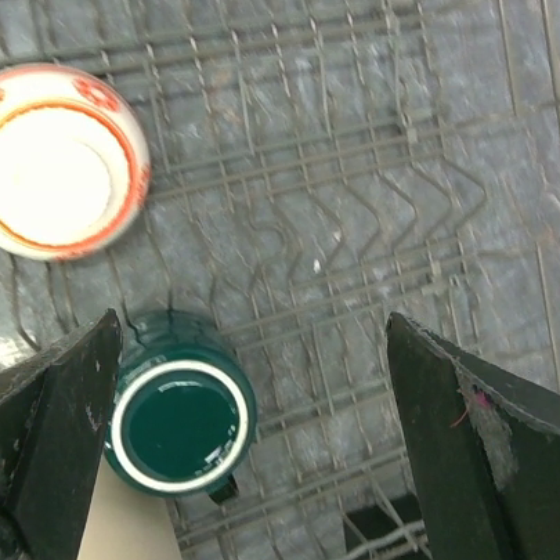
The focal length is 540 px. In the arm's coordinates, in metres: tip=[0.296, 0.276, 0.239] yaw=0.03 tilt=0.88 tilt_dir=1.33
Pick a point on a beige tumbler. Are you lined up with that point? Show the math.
Beige tumbler: pixel (132, 542)
Where the gripper would land if lowered vertically: (151, 276)
Gap right in the picture ≈ -0.023 m
Gap up in the picture ≈ -0.124 m
Picture right, in the arm's axes = (cos(yaw), sin(yaw)) = (cos(0.03), sin(0.03)) = (1.000, 0.030)
Picture up, in the arm's axes = (-sin(yaw), cos(yaw)) = (-0.030, 1.000)
Move = gap right * picture right + gap up * picture up = -0.023 * (1.000, 0.030) + (-0.124) * (-0.030, 1.000) = (-0.019, -0.125) m
New position = tip + move = (0.296, 0.276) + (-0.019, -0.125) = (0.277, 0.151) m
Length of the move = sqrt((-0.019)^2 + (-0.125)^2) = 0.126 m
Lined up (within 0.02 m)? 0.126 >= 0.02, so no
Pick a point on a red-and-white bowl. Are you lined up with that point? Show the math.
Red-and-white bowl: pixel (46, 162)
Where the gripper would land if lowered vertically: (151, 276)
Gap right in the picture ≈ -0.061 m
Gap up in the picture ≈ 0.062 m
Picture right, in the arm's axes = (cos(yaw), sin(yaw)) = (cos(0.03), sin(0.03)) = (1.000, 0.030)
Picture up, in the arm's axes = (-sin(yaw), cos(yaw)) = (-0.030, 1.000)
Move = gap right * picture right + gap up * picture up = -0.061 * (1.000, 0.030) + 0.062 * (-0.030, 1.000) = (-0.063, 0.060) m
New position = tip + move = (0.296, 0.276) + (-0.063, 0.060) = (0.233, 0.336) m
Length of the move = sqrt((-0.063)^2 + 0.060^2) = 0.087 m
Lined up (within 0.02 m)? 0.087 >= 0.02, so no
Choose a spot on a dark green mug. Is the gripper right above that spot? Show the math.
Dark green mug: pixel (177, 422)
Where the gripper would land if lowered vertically: (151, 276)
Gap right in the picture ≈ 0.001 m
Gap up in the picture ≈ -0.069 m
Picture right, in the arm's axes = (cos(yaw), sin(yaw)) = (cos(0.03), sin(0.03)) = (1.000, 0.030)
Picture up, in the arm's axes = (-sin(yaw), cos(yaw)) = (-0.030, 1.000)
Move = gap right * picture right + gap up * picture up = 0.001 * (1.000, 0.030) + (-0.069) * (-0.030, 1.000) = (0.003, -0.069) m
New position = tip + move = (0.296, 0.276) + (0.003, -0.069) = (0.299, 0.207) m
Length of the move = sqrt(0.003^2 + (-0.069)^2) = 0.069 m
Lined up (within 0.02 m)? 0.069 >= 0.02, so no
